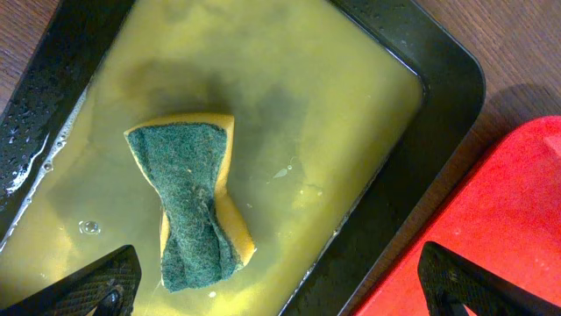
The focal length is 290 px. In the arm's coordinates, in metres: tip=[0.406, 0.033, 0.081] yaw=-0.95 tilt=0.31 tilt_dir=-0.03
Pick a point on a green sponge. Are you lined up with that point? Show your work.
Green sponge: at (178, 144)
Spot straight below the gripper: (253, 182)
Error right in the picture ~ -0.040 m
Error up in the picture ~ 0.030 m
Picture right, in the arm's axes = (cos(yaw), sin(yaw)) = (cos(-0.95), sin(-0.95)) = (0.582, -0.813)
Picture up, in the arm's axes = (-sin(yaw), cos(yaw)) = (0.813, 0.582)
Move = error right * picture right + error up * picture up = -0.040 * (0.582, -0.813) + 0.030 * (0.813, 0.582) = (0.001, 0.050) m
Target = tip + move = (0.406, 0.033) + (0.001, 0.050) = (0.407, 0.083) m
Length of the move = sqrt(0.001**2 + 0.050**2) = 0.050 m
Lined up (within 0.02 m)? 0.050 >= 0.02, so no
